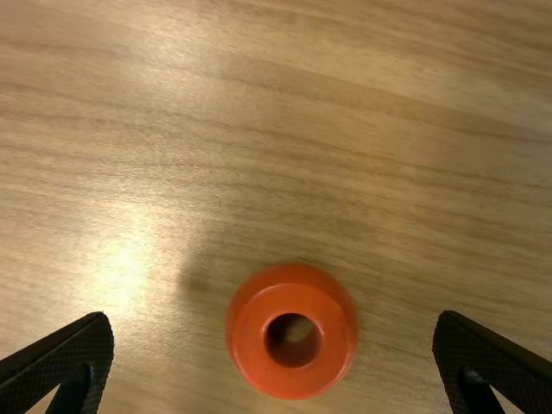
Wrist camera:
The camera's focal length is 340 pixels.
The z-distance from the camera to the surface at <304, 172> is 5 inches.
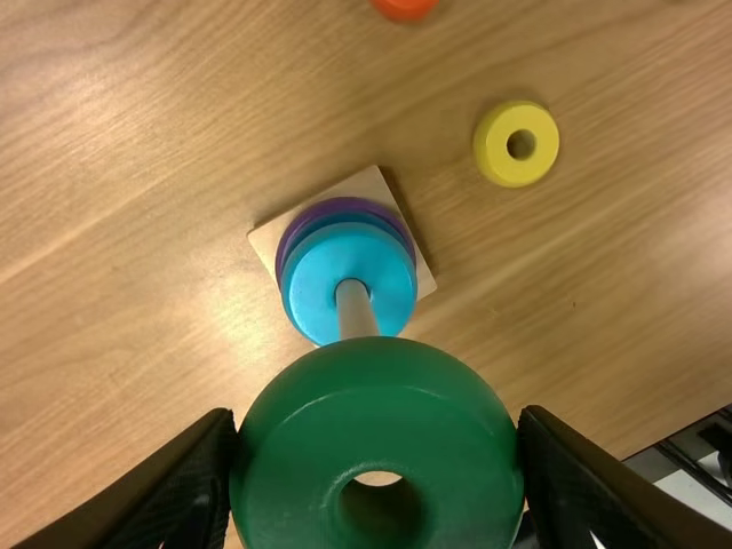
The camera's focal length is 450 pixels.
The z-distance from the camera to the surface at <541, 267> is 12 inches.
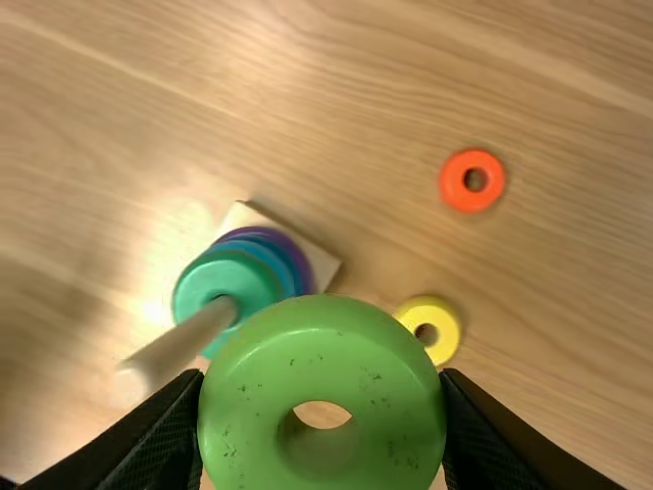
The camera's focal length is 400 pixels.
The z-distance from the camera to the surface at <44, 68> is 12 inches.
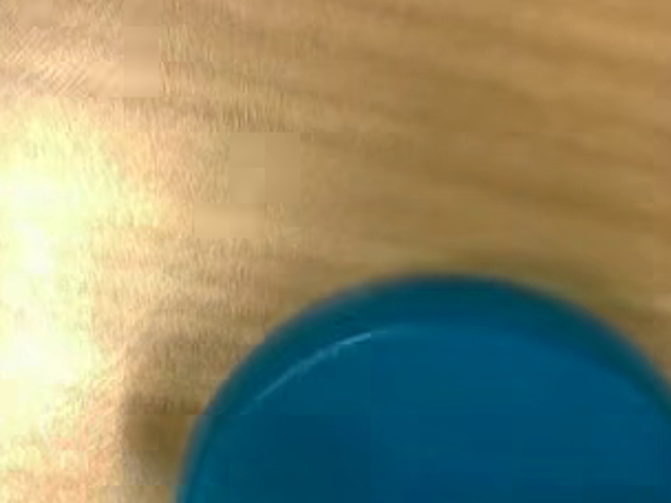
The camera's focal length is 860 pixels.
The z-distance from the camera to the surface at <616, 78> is 4 inches.
